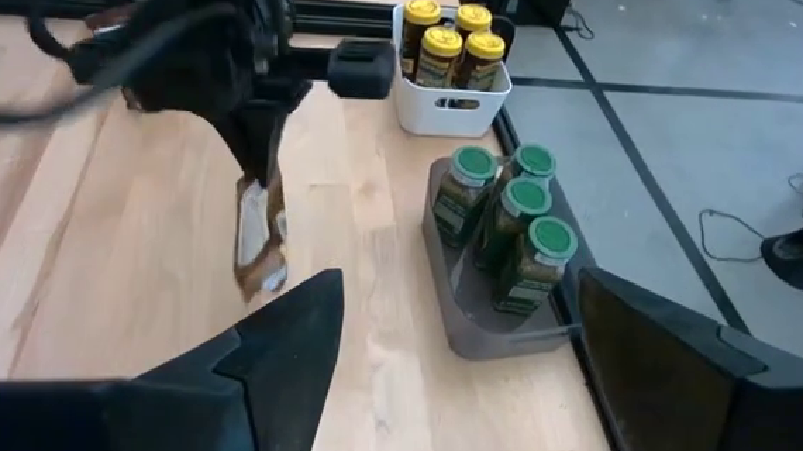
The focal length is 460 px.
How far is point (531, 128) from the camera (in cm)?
203.8
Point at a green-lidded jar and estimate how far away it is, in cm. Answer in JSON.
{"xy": [467, 181], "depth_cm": 42.9}
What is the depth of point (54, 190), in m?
0.461
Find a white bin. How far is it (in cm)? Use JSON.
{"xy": [427, 116], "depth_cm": 57.9}
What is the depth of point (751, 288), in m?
1.671
